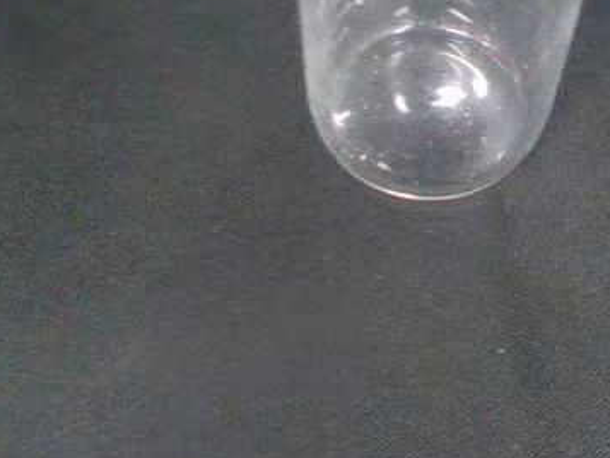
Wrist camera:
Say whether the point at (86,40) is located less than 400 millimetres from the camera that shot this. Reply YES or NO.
YES
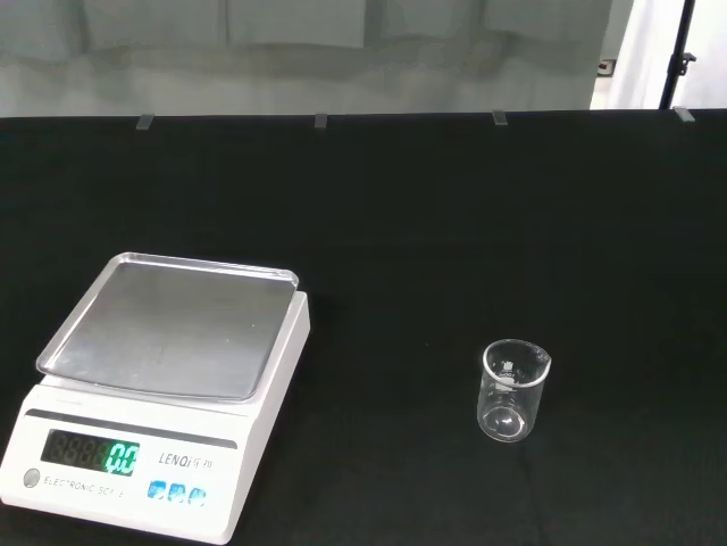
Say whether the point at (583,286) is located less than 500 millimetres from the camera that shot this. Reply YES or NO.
NO
